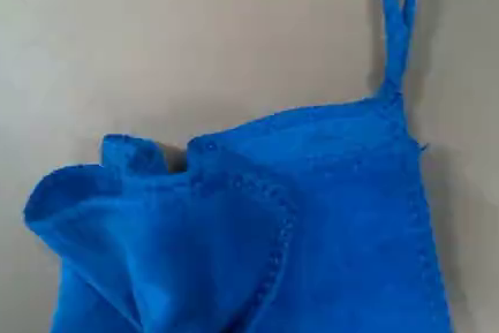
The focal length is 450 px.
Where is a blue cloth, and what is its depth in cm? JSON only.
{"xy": [287, 240], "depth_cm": 14.4}
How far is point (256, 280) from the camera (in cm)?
14.4
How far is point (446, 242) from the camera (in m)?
0.130
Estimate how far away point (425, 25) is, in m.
0.123
